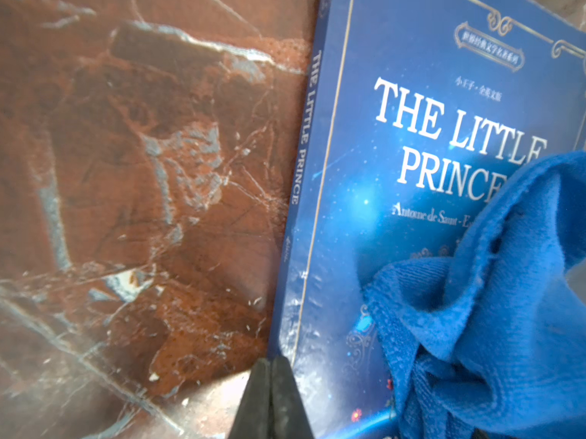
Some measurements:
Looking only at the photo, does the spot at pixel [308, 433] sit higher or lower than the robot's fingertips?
lower
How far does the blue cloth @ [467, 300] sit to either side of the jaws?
75 millimetres right
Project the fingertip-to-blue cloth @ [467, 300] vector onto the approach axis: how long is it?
about 13 millimetres
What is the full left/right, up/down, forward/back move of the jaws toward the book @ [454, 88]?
78 millimetres right, 87 millimetres up and 59 millimetres forward
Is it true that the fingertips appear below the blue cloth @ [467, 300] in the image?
yes
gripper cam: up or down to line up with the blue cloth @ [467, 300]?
up
